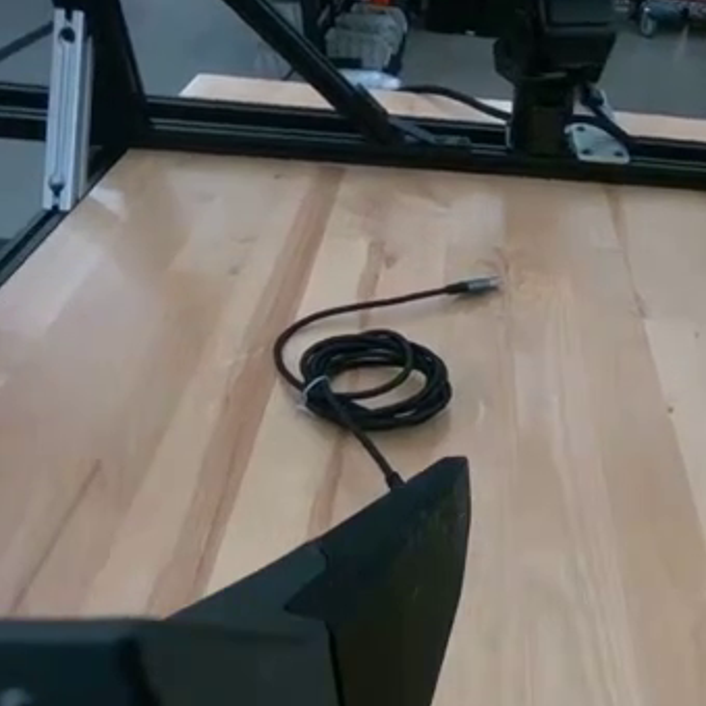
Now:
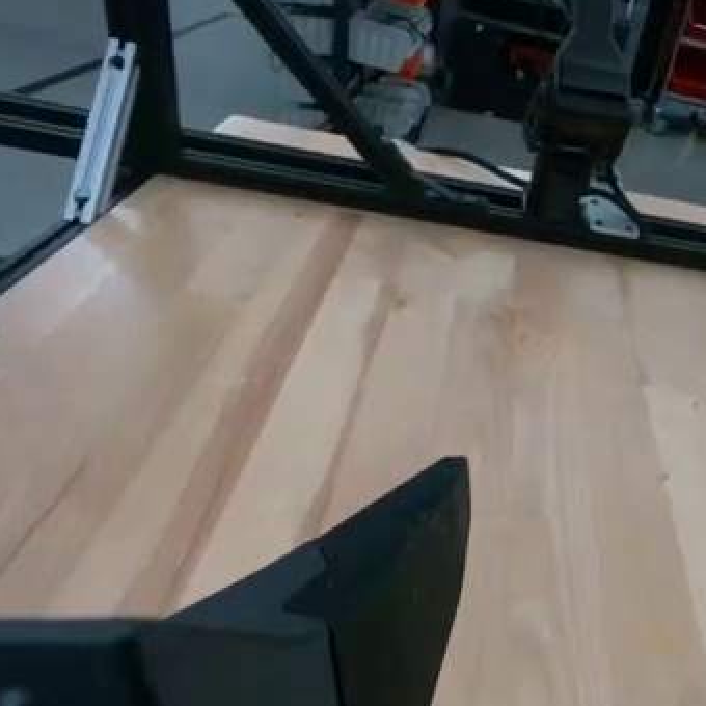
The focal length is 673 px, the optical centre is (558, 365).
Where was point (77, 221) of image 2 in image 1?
[57, 209]
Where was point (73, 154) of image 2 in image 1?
[41, 137]
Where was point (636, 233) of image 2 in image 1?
[626, 158]
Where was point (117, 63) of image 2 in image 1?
[67, 36]
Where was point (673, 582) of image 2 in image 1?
[683, 516]
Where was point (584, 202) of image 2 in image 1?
[570, 131]
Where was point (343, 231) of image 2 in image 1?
[326, 189]
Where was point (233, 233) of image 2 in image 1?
[214, 204]
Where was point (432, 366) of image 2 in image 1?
[429, 322]
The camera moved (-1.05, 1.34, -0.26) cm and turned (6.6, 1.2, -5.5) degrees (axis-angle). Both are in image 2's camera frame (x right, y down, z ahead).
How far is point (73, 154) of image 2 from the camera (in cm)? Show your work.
Match in image 1: (41, 137)
Lens distortion: too large to triangulate
Depth by eye ≈ 57.5 cm
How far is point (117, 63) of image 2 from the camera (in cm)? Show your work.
Match in image 1: (67, 36)
Lens distortion: too large to triangulate
Depth by eye ≈ 51.3 cm
